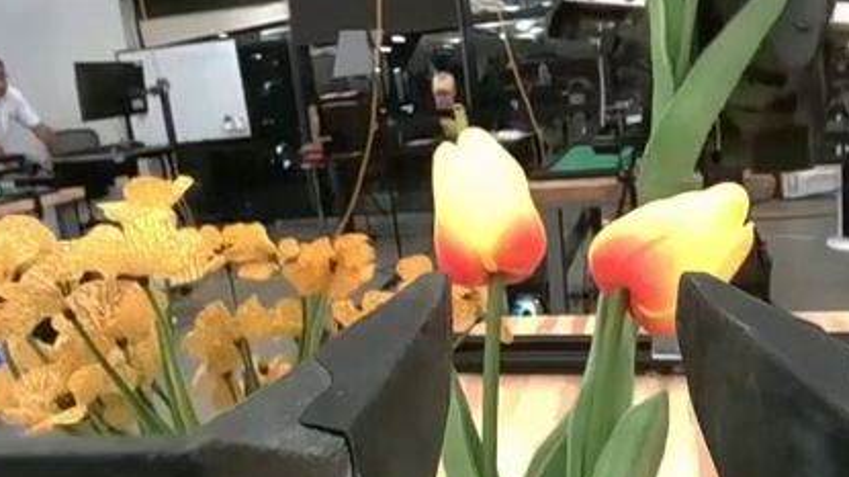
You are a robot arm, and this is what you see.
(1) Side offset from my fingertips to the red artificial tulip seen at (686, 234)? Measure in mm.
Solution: Right: 36 mm.
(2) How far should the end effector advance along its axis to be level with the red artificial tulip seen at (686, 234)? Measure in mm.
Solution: 58 mm.
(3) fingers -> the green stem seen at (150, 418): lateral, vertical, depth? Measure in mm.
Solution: Left: 131 mm, then down: 94 mm, then forward: 88 mm.
